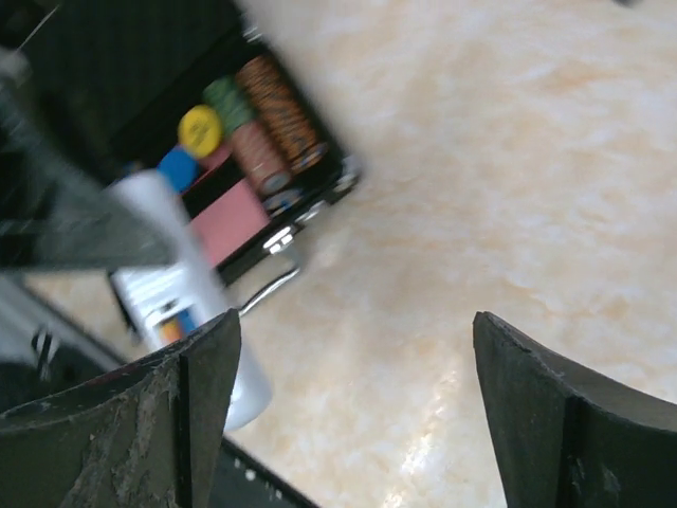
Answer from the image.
The spot at pixel [310, 241] has a depth from the camera of 47.0 cm.
The spot at pixel [662, 126] has a depth from the camera of 36.1 cm.
The spot at pixel [386, 179] has a depth from the camera of 44.9 cm.
The spot at pixel [366, 451] has a depth from the camera of 41.2 cm.
The spot at pixel [212, 209] has a depth from the camera of 49.5 cm.
The spot at pixel [309, 452] has a depth from the camera of 43.3 cm.
